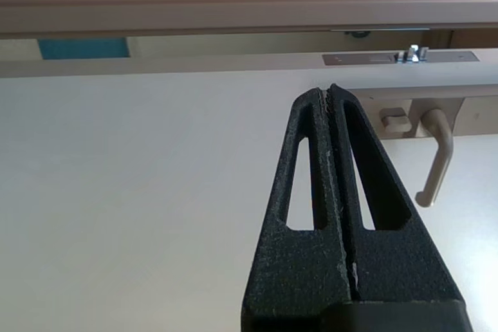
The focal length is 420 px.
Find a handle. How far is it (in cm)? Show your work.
Position in the image: (436, 123)
Edges: (432, 205), (439, 108)
Apparent size = √((439 - 432)² + (205 - 108)²) = 97 px
Physical size ≈ 13.2 cm
Depth = focal length × physical size / apparent size = 420 × 13.2 / 97 = 57.2 cm
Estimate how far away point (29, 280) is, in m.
0.682
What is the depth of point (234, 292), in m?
0.762
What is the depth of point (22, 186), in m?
0.568
